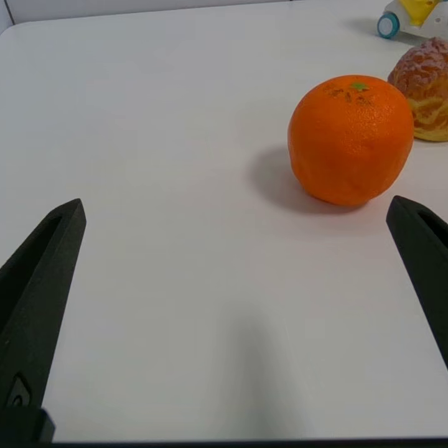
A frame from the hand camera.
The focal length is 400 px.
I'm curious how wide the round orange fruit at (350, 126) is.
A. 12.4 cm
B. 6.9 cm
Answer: B
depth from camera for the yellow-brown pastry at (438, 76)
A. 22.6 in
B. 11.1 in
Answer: B
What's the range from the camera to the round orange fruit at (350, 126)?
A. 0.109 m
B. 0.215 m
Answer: B
